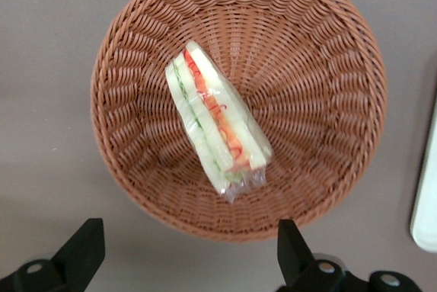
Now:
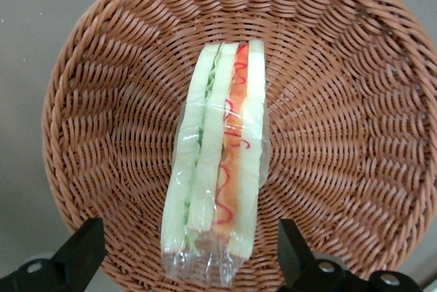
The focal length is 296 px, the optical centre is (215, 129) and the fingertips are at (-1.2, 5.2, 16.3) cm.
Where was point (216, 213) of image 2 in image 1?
[232, 154]
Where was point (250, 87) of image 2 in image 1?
[203, 73]
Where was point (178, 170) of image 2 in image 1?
[198, 149]
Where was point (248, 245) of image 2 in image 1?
[260, 157]
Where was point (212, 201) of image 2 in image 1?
[227, 150]
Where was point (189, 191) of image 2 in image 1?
[211, 155]
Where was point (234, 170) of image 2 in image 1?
[226, 125]
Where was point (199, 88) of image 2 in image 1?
[179, 97]
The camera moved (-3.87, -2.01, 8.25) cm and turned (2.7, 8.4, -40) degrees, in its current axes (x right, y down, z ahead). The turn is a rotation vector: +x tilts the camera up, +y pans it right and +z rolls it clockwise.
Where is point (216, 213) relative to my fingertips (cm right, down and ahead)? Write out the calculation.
In image 1: (232, 154)
Lens distortion: small
With the camera's turn undone = (232, 154) rotated by (-2.7, -8.4, 40) degrees = (167, 158)
Disparity in y = 158 − 213 = -55 px
Pixels from centre = 158 − 129 = 29 px
Depth = (focal length × move down − pixels from centre × move ahead) / disparity = (296 × (-2.01) − 29 × 8.25) / (-55) = (-594.96 − 239.25) / (-55) = -834.21 / (-55) = 15.2 cm
Right of the camera = (x − centre x) × depth / focal length = (216 − 215) × 15.2 / 296 = 0.1 cm
Down from the camera = (y − centre y) × depth / focal length = (213 − 129) × 15.2 / 296 = 4.3 cm
From the fingertips = (right, down, depth) − fingertips = (0.1, 4.3, 15.2) − (-1.2, 5.2, 16.3) = (1.3, -0.9, -1.1) cm
Would closing now pinch that exact spot? maybe
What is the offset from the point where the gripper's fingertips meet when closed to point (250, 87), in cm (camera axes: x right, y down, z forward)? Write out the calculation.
In image 1: (203, 73)
Lens distortion: small
With the camera's turn undone = (203, 73) rotated by (-2.7, -8.4, 40) degrees = (197, 77)
Disparity in x = 197 − 250 = -53 px
Pixels from centre = 197 − 215 = -18 px
Depth = (focal length × move right − pixels from centre × move ahead) / disparity = (296 × (-3.87) − (-18) × 8.25) / (-53) = (-1145.52 − (-148.5)) / (-53) = -997.02 / (-53) = 18.8 cm
Right of the camera = (x − centre x) × depth / focal length = (250 − 215) × 18.8 / 296 = 2.2 cm
Down from the camera = (y − centre y) × depth / focal length = (87 − 129) × 18.8 / 296 = -2.7 cm
From the fingertips = (right, down, depth) − fingertips = (2.2, -2.7, 18.8) − (-1.2, 5.2, 16.3) = (3.4, -7.9, 2.5) cm
Would closing now pinch that exact spot? no
